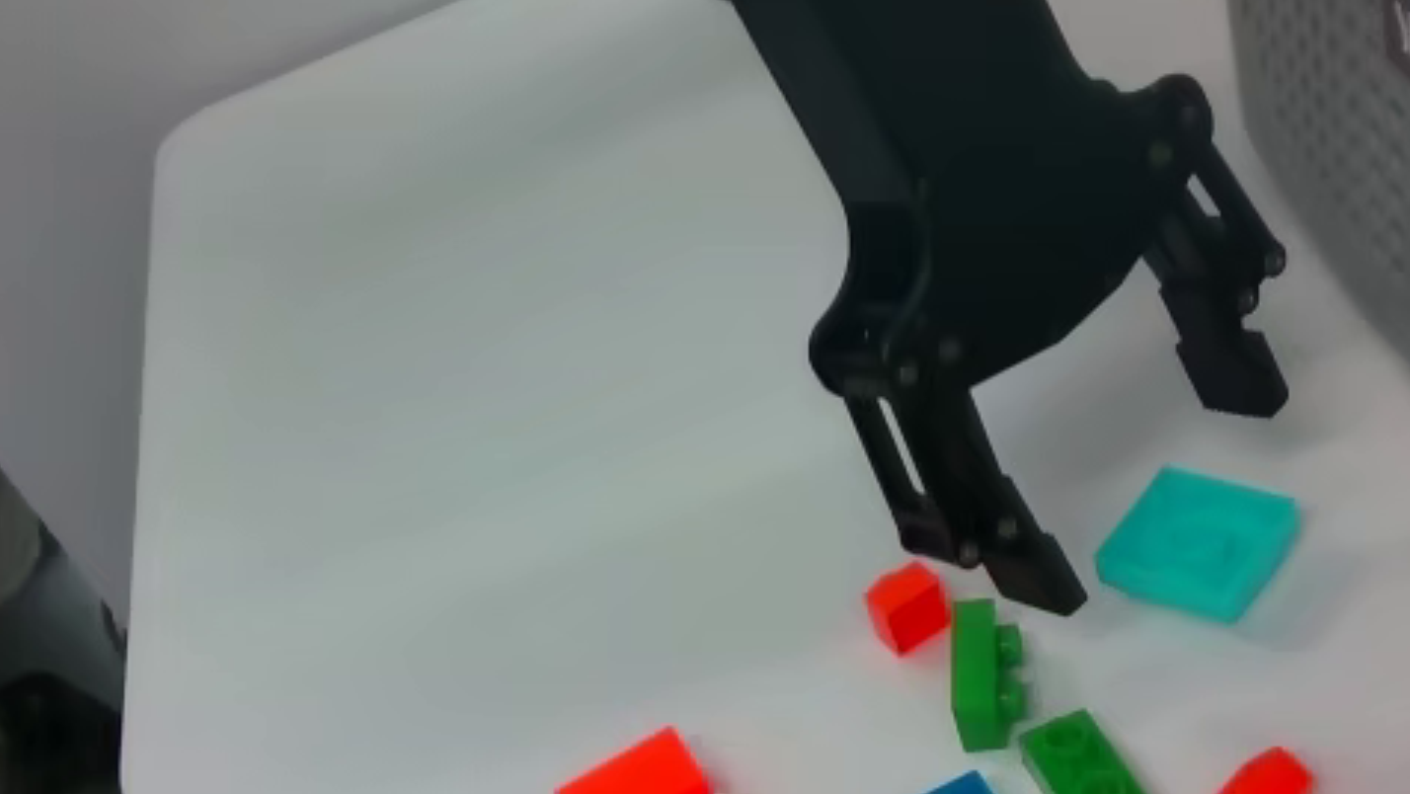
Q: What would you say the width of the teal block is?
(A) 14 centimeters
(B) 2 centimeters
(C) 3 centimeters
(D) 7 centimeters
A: (C)
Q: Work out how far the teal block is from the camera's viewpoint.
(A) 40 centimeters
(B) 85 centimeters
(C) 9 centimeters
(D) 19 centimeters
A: (A)
